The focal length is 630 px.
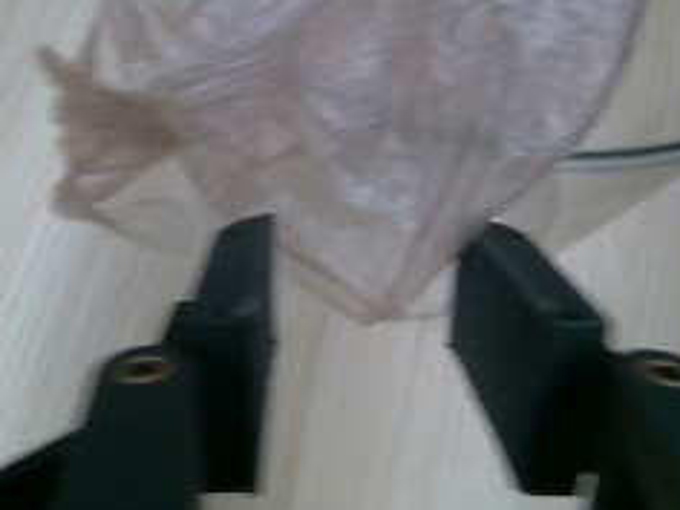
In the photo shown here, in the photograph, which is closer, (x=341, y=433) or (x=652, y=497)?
(x=652, y=497)

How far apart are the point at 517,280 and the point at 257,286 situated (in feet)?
0.113

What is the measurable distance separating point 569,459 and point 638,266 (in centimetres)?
21.1

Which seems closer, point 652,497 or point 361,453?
point 652,497

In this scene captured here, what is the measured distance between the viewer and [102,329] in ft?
0.805

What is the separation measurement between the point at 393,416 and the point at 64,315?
0.135 metres

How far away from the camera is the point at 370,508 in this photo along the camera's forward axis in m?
0.230

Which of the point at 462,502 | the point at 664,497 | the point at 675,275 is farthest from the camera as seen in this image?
the point at 675,275

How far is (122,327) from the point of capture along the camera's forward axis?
24.6 centimetres

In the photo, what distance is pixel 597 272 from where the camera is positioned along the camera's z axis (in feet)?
0.871

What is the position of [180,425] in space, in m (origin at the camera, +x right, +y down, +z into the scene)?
(-0.015, 0.016, 0.060)

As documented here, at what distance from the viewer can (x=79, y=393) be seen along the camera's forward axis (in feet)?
0.778

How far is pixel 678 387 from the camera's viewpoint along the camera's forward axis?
6.8 centimetres

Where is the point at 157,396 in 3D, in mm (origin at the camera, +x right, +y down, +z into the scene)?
(-19, 14, 64)

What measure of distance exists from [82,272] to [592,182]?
22.1 cm

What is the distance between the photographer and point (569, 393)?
77 mm

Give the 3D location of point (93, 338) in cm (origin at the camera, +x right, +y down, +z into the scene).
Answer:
(-9.7, 3.3, 24.4)

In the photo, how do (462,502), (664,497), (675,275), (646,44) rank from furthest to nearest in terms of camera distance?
(646,44) > (675,275) > (462,502) > (664,497)

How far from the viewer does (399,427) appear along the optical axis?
0.240 meters

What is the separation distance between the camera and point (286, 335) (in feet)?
0.817

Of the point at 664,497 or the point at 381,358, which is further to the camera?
the point at 381,358

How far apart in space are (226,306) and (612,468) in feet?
0.156

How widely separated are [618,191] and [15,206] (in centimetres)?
26.1
